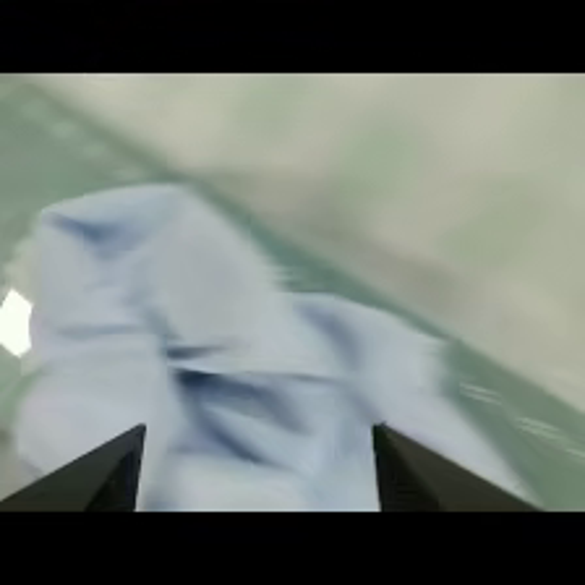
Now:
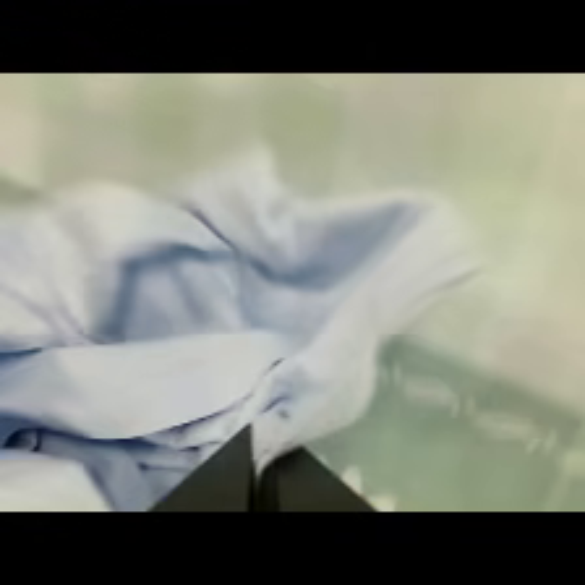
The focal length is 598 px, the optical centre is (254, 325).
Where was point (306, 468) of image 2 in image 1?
on the gripper
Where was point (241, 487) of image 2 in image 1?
on the gripper
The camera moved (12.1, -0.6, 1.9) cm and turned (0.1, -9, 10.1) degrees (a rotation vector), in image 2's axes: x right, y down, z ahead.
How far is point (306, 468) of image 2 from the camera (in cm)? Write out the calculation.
In image 1: it moves with the camera, so can't triangulate
Depth ≈ 15.6 cm
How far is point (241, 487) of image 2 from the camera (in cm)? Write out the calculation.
In image 1: it moves with the camera, so can't triangulate
Depth ≈ 14.7 cm
